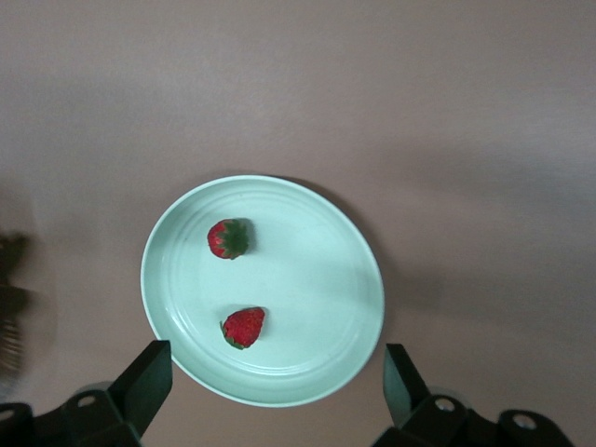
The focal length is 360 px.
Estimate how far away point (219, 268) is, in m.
0.307
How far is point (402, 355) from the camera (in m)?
0.138
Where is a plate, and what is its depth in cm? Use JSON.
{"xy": [309, 269], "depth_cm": 29.2}
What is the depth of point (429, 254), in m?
0.278
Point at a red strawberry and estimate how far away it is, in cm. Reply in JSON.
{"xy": [240, 330], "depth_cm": 28.9}
